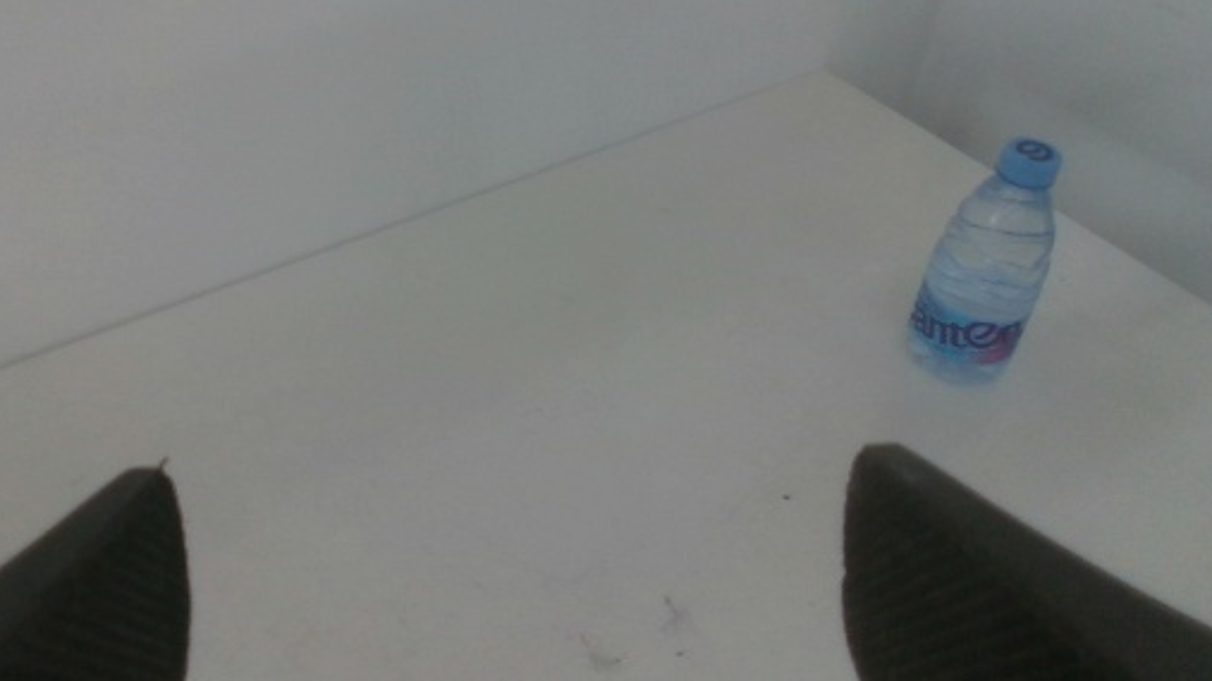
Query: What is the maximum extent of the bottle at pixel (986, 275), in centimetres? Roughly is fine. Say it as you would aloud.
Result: fifteen centimetres
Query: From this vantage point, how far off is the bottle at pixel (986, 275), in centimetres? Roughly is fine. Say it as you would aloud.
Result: sixty-two centimetres
